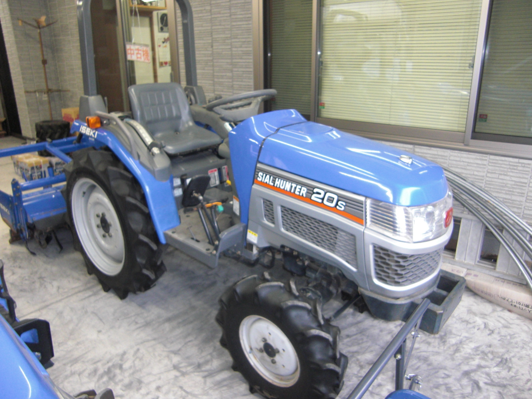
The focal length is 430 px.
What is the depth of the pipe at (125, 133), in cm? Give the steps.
Endpoints: (96, 111), (138, 159)
Actual size ≈ 36.1 cm
Size in pixels = √((138 - 96)² + (159 - 111)²) = 64 px
Distance from the camera = focal length × actual size / size in pixels = 430 × 36.1 / 64 = 242.5 cm
